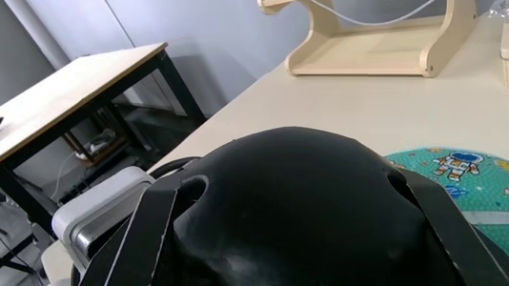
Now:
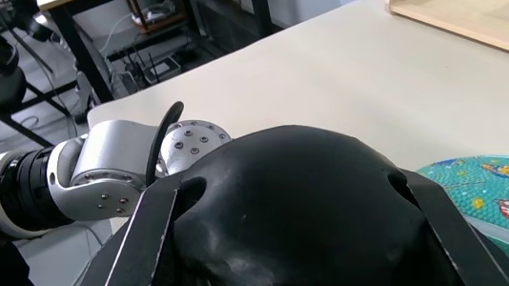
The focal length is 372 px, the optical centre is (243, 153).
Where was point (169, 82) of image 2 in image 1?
hidden
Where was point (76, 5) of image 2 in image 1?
[14, 159]
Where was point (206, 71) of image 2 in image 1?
hidden
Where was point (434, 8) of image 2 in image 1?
[326, 60]
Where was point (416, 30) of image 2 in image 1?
[318, 82]
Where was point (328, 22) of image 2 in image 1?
[245, 100]
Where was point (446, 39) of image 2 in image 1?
[345, 81]
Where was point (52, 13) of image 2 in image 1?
out of view
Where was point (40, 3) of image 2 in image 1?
out of view
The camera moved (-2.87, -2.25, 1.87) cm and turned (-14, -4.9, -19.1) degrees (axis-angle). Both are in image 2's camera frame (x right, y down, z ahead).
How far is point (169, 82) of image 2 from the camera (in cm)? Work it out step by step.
In image 1: hidden, so can't triangulate
Depth ≈ 66.6 cm
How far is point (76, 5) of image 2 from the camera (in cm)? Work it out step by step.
In image 1: (14, 159)
Lens distortion: small
Without the rotation = (14, 159) rotated by (14, 4.9, 19.1) degrees = (71, -1)
Shift in y = -1 - 5 = -6 px, too small to triangulate
Depth ≈ 115.2 cm
